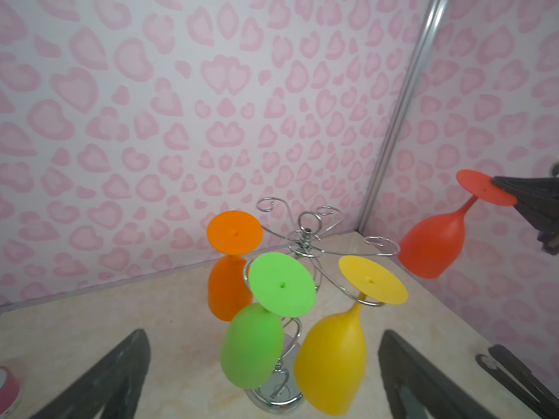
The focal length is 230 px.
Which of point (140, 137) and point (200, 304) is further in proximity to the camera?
point (200, 304)

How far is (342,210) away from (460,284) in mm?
416

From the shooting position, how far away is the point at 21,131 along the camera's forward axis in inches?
16.09

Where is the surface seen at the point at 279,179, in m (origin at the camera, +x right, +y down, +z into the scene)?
(-0.003, -0.089, 0.750)

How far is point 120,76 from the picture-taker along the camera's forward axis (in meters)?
0.451

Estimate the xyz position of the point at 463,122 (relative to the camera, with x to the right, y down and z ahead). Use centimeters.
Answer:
(51.7, -23.1, 70.6)

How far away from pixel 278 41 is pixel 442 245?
53.9 centimetres

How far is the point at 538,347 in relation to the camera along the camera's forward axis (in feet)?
2.050

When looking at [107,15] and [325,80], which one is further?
[325,80]

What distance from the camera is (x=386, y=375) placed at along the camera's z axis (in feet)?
0.301

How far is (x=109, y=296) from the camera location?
57.1 centimetres

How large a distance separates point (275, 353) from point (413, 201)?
2.490ft

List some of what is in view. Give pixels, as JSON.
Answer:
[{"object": "red wine glass", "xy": [432, 247]}, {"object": "chrome wine glass rack", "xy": [306, 240]}]

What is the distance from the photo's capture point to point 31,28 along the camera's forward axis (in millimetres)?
364

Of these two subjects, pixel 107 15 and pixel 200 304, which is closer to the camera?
pixel 107 15

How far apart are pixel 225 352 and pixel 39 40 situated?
57.2 cm

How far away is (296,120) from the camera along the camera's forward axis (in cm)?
68.8

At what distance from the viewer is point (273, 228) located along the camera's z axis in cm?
82.9
